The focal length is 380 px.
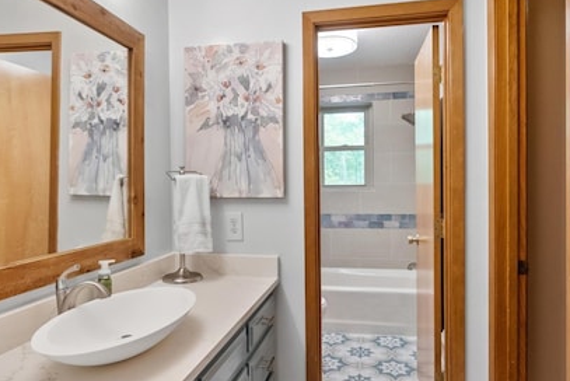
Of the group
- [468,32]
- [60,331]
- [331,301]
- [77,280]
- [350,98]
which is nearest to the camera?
[60,331]

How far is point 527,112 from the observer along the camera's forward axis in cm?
156

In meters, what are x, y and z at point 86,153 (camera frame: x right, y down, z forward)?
(-0.73, -0.14, 1.41)

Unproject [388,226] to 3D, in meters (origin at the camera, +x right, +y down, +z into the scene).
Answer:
(1.00, 0.34, 3.71)

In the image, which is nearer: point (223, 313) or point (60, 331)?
point (60, 331)

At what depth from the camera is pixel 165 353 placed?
3.31ft

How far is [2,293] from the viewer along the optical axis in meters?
1.05

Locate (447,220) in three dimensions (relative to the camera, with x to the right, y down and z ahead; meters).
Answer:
(0.72, 0.13, 1.70)

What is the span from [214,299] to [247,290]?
0.53ft

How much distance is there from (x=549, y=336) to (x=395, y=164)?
2.24 meters

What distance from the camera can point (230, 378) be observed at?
1232mm

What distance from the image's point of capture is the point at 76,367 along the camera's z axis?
3.08ft

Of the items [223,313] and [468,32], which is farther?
[468,32]

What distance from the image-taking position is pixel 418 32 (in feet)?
9.49

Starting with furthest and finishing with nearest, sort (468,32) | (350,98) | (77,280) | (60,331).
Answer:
(350,98) > (468,32) > (77,280) > (60,331)

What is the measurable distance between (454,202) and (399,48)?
1.96 meters

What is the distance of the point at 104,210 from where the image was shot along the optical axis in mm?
1489

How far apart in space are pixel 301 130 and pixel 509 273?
1.05 meters

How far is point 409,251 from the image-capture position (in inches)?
144

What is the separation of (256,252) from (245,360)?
566mm

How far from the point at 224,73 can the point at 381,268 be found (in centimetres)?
258

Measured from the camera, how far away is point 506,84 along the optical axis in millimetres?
1509

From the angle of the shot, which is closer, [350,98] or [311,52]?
[311,52]
